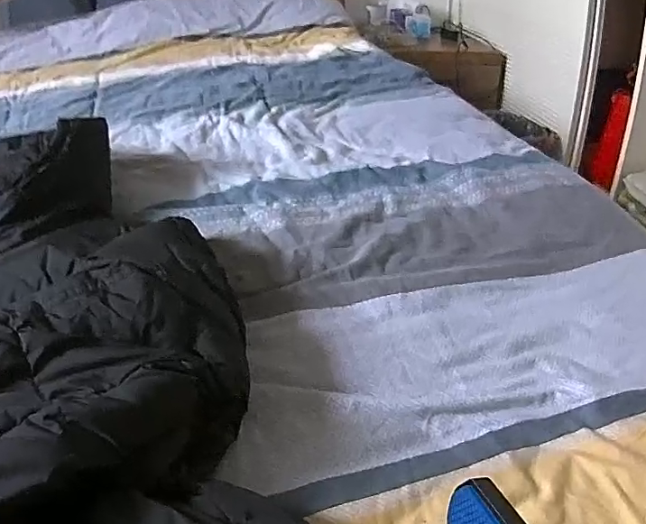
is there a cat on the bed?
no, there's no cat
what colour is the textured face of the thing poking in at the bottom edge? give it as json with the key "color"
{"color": "blue"}
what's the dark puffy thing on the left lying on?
it's lying on the bed, on top of the striped bedding.
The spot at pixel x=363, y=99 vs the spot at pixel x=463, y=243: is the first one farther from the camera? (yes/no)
yes
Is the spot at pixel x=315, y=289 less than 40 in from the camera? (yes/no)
yes
